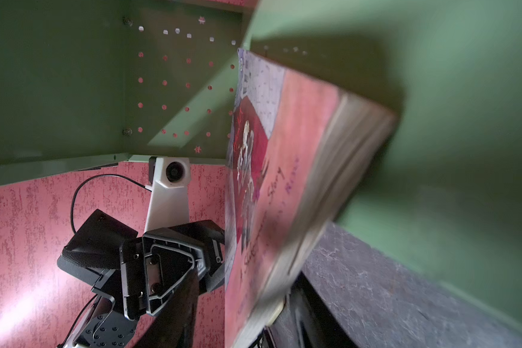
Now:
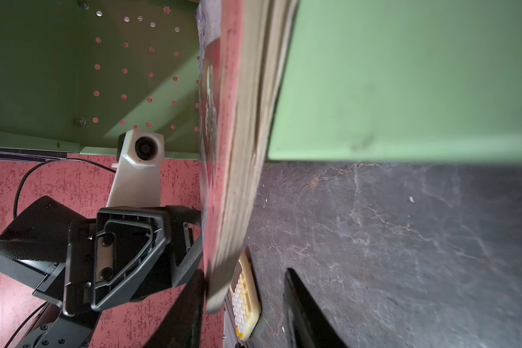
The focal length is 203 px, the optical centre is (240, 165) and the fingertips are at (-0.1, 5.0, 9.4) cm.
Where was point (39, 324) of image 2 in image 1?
[96, 314]
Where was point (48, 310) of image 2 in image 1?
[102, 303]
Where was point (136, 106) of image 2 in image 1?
[175, 115]
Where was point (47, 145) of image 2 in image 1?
[108, 160]
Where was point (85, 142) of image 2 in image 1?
[132, 151]
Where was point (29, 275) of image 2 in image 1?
[88, 275]
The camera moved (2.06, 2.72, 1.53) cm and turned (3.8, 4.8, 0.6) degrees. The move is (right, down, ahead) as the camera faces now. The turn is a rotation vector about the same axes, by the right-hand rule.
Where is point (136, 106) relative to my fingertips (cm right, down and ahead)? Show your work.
In image 1: (175, 115)
Lens distortion: small
Without the rotation = (175, 115) rotated by (-3.8, -4.8, -0.6) degrees = (156, 129)
Disparity in y = 129 − 106 = 23 px
Pixels from centre = 129 − 165 = -36 px
Depth = (focal length × move down − pixels from centre × move ahead) / disparity = (203 × 2.72 − (-36) × 1.53) / 23 = (552.16 − (-55.08)) / 23 = 607.24 / 23 = 26.4 cm
Right of the camera ≈ -13.6 cm
Down from the camera ≈ -7.3 cm
From the fingertips = (right, down, depth) − fingertips = (-13.6, -7.3, 26.4) − (-0.1, 5.0, 9.4) = (-13.5, -12.3, 17.0) cm
Between the fingers? no
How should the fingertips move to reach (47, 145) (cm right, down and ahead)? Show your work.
In image 1: (108, 160)
Lens distortion: small
Without the rotation = (108, 160) rotated by (-3.8, -4.8, -0.6) degrees = (82, 175)
Disparity in x = 82 − 47 = 35 px
Pixels from centre = 82 − 240 = -158 px
Depth = (focal length × move right − pixels from centre × move ahead) / disparity = (203 × 2.06 − (-158) × 1.53) / 35 = (418.18 − (-241.74)) / 35 = 659.92 / 35 = 18.9 cm
Right of the camera = (x − centre x) × depth / focal length = (47 − 240) × 18.9 / 203 = -18.0 cm
Down from the camera = (y − centre y) × depth / focal length = (145 − 165) × 18.9 / 203 = -1.9 cm
From the fingertips = (right, down, depth) − fingertips = (-18.0, -1.9, 18.9) − (-0.1, 5.0, 9.4) = (-17.9, -6.9, 9.5) cm
Between the fingers? no
